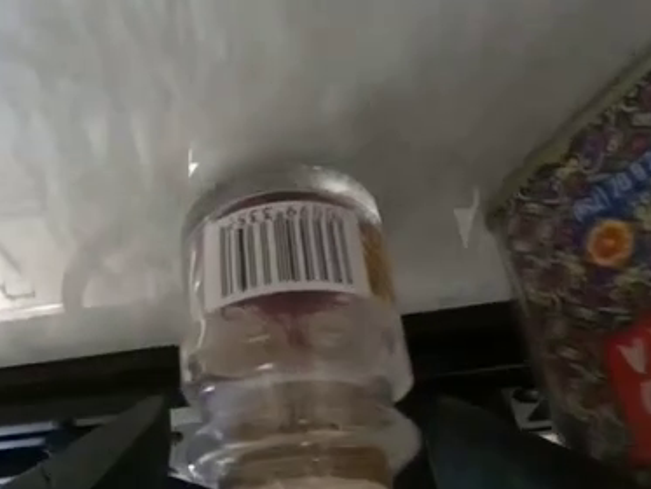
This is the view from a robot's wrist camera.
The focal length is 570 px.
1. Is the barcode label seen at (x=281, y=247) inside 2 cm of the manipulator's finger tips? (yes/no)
no
